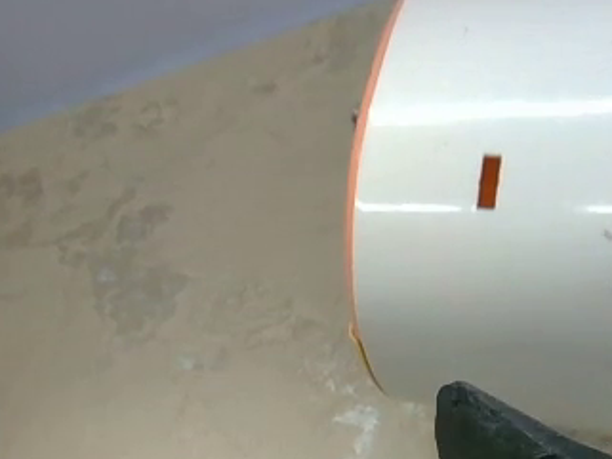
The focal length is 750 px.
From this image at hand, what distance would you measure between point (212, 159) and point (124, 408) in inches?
9.88

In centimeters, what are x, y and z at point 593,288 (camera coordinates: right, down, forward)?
(11.1, 2.4, 30.4)

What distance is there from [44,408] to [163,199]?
0.224m

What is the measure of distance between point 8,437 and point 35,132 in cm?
35.9

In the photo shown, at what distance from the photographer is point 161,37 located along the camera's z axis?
0.790 metres

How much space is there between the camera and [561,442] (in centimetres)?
10.9

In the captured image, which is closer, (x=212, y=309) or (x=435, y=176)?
(x=435, y=176)

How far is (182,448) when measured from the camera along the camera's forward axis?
56.5 centimetres

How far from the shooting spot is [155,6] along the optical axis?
2.491 ft

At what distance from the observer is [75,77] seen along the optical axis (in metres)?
0.821

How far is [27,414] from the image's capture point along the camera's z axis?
628mm

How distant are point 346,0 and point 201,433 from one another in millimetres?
445

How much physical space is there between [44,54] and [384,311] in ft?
1.925

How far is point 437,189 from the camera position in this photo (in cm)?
32.7

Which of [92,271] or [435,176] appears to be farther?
[92,271]

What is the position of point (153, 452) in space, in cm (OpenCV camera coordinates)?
(-12.1, 17.6, 57.0)

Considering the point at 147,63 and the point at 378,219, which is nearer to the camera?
the point at 378,219

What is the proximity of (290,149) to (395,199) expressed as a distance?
36.7 cm

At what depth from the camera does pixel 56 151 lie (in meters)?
0.799

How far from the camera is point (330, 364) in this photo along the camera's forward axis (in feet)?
1.855

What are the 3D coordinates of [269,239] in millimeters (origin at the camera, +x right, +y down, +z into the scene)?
(-32, 9, 646)
